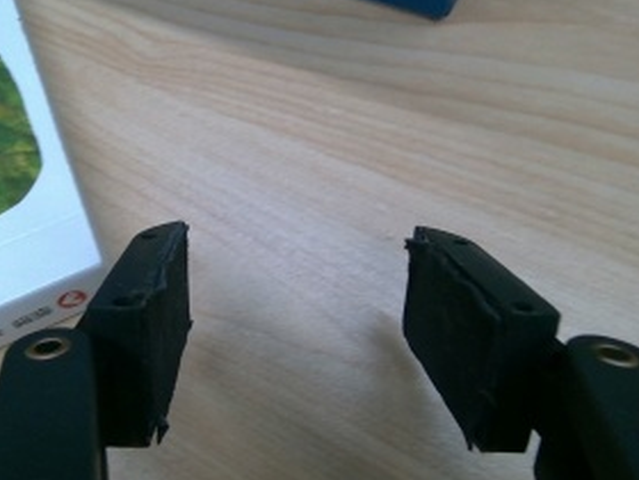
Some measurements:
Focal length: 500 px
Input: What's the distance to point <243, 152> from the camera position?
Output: ~14.2 centimeters
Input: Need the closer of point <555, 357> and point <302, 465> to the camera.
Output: Point <555, 357>
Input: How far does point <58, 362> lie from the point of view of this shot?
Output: ~5.9 centimeters
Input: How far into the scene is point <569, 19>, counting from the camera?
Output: ~17.3 centimeters
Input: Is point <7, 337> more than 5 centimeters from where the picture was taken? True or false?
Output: True
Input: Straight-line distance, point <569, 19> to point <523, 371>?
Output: ~14.4 centimeters
